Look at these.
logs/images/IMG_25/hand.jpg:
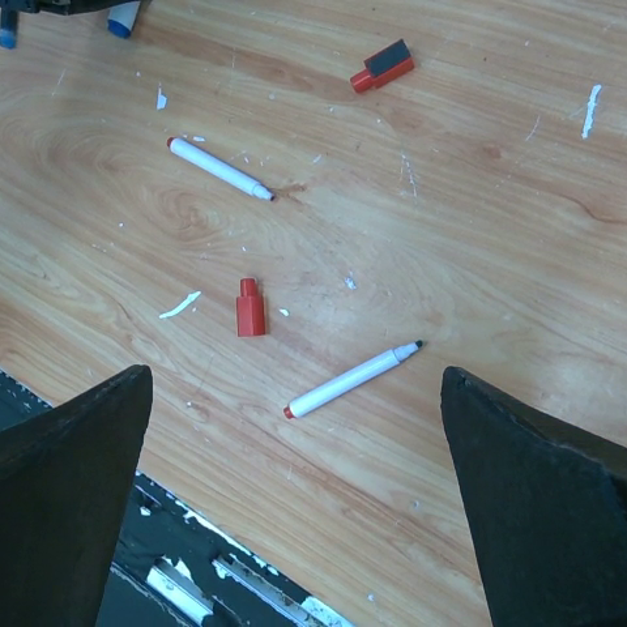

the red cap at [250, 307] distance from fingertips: 14.8 cm
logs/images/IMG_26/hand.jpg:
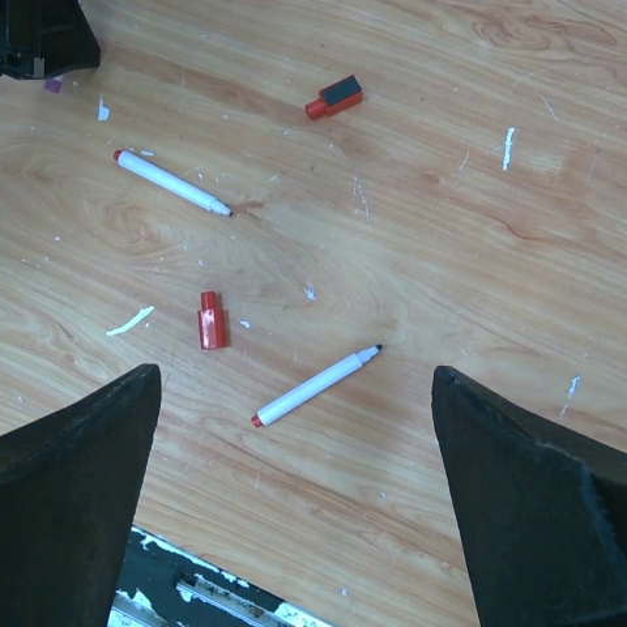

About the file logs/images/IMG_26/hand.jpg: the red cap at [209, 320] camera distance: 29.8 cm
